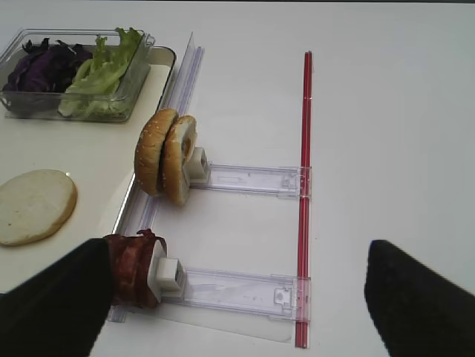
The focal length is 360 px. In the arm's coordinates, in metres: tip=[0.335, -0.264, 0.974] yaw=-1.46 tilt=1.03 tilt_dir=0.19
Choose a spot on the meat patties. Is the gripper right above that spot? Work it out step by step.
Meat patties: pixel (134, 268)
Going straight down, the gripper lands: below the picture
Offset right in the picture ≈ -0.089 m
Offset up in the picture ≈ 0.053 m
Picture right, in the arm's axes = (cos(yaw), sin(yaw)) = (cos(-1.46), sin(-1.46)) = (0.111, -0.994)
Picture up, in the arm's axes = (-sin(yaw), cos(yaw)) = (0.994, 0.111)
Move = offset right × picture right + offset up × picture up = -0.089 × (0.111, -0.994) + 0.053 × (0.994, 0.111) = (0.043, 0.094) m
New position = tip + move = (0.335, -0.264) + (0.043, 0.094) = (0.378, -0.170) m
Distance to move = √(0.043² + 0.094²) = 0.103 m
Lined up (within 0.02 m)? 0.103 ≥ 0.02, so no
